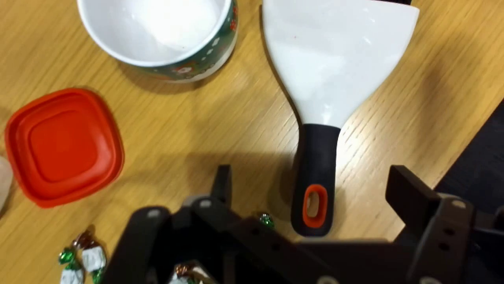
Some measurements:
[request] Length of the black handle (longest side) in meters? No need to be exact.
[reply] 0.10 metres.
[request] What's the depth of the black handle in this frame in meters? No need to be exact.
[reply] 0.26 metres.
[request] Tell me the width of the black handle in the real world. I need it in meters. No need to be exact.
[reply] 0.03 metres.
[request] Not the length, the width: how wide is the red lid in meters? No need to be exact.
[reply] 0.11 metres.
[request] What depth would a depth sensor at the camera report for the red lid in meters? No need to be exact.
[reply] 0.30 metres.
